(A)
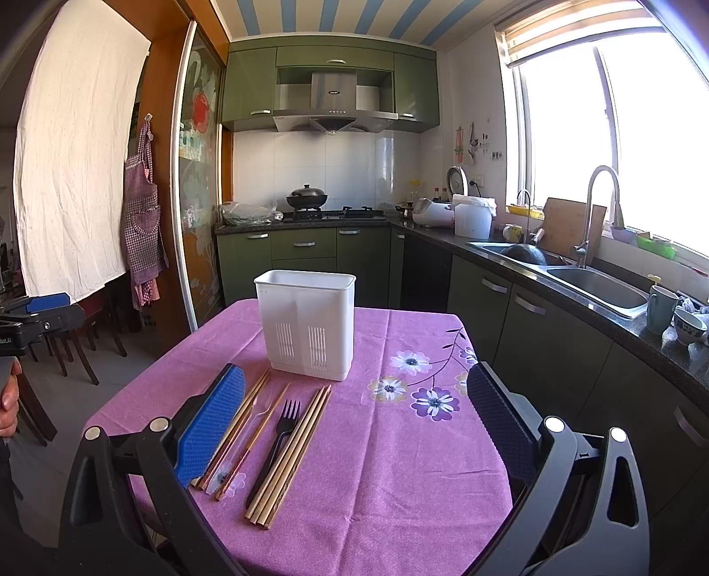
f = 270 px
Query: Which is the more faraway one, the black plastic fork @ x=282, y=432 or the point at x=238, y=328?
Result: point at x=238, y=328
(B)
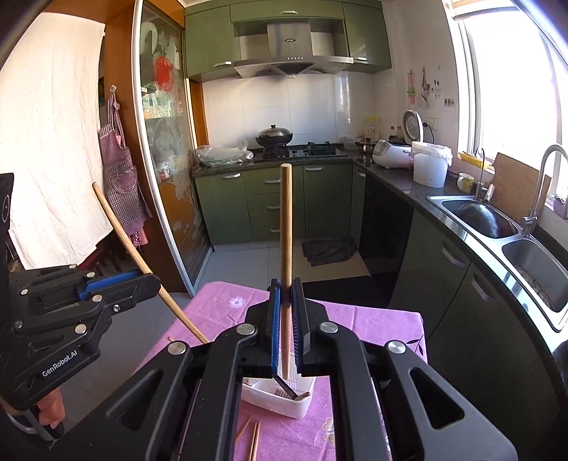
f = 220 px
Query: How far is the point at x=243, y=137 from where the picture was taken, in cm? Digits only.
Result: 197.5
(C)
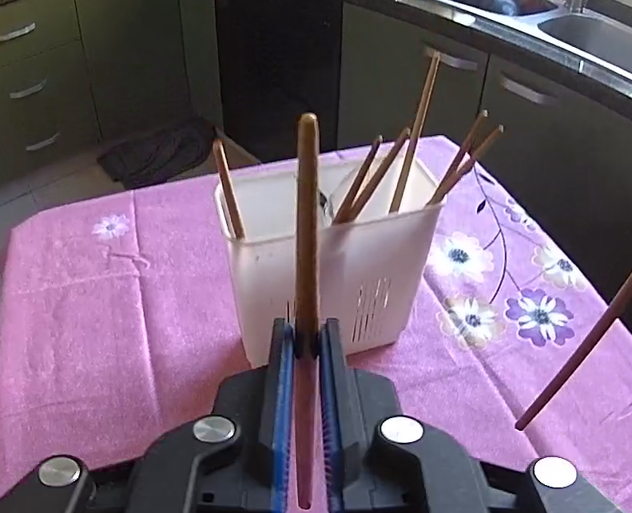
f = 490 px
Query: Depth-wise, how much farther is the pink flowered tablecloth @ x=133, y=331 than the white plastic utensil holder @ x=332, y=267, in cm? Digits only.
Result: 10.2
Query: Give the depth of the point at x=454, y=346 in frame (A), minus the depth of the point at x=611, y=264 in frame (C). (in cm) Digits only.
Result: -30.3
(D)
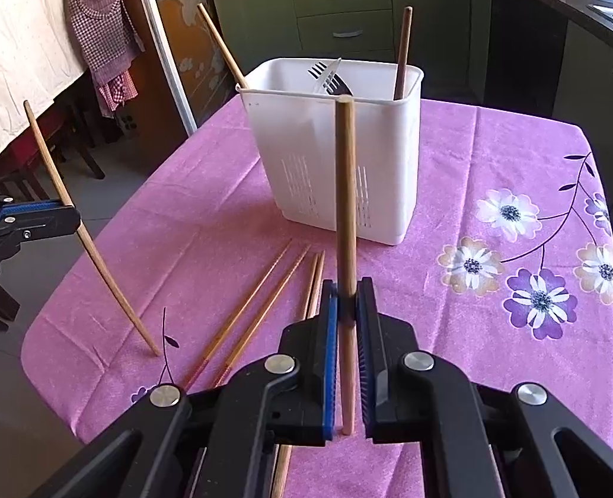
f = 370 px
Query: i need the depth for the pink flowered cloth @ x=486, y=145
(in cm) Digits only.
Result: 41.0
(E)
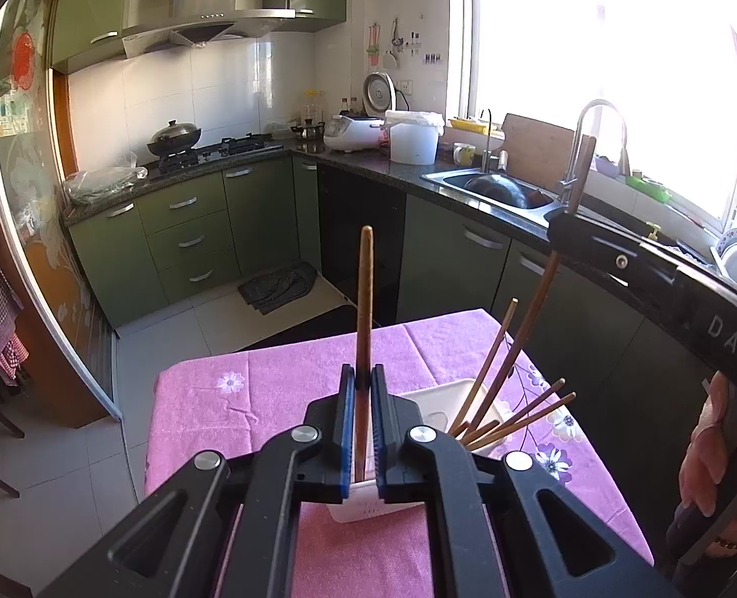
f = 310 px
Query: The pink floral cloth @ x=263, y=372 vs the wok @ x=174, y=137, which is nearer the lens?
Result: pink floral cloth
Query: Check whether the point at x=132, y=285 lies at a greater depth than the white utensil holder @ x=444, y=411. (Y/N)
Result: Y.
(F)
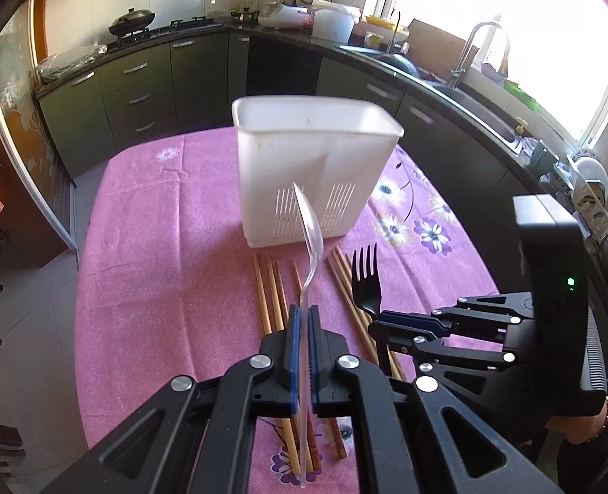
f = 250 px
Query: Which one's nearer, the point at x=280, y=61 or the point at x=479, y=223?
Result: point at x=479, y=223
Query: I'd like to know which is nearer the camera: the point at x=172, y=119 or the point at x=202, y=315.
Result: point at x=202, y=315
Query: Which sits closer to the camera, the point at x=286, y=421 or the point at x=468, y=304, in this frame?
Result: point at x=468, y=304
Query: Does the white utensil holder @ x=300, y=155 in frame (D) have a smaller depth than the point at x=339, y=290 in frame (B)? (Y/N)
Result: Y.
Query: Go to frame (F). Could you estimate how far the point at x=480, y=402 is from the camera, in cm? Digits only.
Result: 7.9
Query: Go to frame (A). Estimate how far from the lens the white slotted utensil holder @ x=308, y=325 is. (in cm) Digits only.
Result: 38.3
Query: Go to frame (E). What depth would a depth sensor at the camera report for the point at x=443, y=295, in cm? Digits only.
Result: 103.5
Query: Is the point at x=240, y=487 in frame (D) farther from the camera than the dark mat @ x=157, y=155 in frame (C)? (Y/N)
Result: N.
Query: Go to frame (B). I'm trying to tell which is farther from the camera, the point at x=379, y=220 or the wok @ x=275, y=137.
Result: wok @ x=275, y=137
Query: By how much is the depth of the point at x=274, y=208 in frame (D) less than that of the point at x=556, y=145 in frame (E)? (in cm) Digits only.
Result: 53.7
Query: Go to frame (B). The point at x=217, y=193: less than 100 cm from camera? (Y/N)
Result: N.
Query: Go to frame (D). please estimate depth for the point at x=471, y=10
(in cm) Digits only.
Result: 137.2
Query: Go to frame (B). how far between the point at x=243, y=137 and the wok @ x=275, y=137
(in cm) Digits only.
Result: 48.1
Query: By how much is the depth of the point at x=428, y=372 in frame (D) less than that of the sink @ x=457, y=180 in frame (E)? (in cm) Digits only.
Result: 94.1
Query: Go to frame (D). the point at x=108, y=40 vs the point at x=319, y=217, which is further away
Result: point at x=108, y=40
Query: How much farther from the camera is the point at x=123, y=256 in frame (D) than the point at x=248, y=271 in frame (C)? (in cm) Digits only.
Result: 10.2
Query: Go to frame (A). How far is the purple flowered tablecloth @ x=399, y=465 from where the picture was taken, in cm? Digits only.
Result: 26.3
